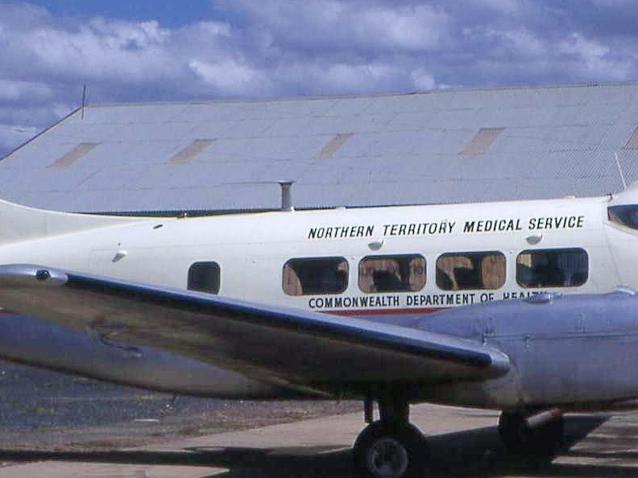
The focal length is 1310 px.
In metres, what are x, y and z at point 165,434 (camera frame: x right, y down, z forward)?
(-2.08, 2.65, 17.87)

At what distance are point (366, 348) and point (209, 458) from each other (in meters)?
4.71

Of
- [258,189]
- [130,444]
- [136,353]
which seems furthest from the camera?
[258,189]

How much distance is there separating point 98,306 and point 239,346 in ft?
5.25

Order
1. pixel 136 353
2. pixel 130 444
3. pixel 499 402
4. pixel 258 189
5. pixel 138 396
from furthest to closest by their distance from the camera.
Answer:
pixel 258 189
pixel 138 396
pixel 130 444
pixel 136 353
pixel 499 402

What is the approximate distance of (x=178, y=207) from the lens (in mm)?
36758

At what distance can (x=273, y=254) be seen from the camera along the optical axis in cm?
1418

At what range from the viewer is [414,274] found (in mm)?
13495

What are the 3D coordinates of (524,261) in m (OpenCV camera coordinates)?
(2.06, 0.22, 13.07)

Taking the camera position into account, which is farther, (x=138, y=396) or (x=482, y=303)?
(x=138, y=396)

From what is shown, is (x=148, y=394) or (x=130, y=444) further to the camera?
(x=148, y=394)

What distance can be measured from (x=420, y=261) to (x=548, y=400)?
2459mm

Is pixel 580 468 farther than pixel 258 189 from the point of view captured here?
No

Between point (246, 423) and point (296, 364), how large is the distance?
7.95 metres

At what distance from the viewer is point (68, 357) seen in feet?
47.3

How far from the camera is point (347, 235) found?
13967mm

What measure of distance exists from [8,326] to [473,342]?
18.5ft

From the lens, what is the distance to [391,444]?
40.1ft

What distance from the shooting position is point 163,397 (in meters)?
23.9

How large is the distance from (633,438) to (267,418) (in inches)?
248

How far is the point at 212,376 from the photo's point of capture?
45.2 feet

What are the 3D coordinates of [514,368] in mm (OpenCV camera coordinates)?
(1739, 1152, 11602)

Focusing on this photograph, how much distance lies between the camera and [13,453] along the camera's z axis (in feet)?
51.6
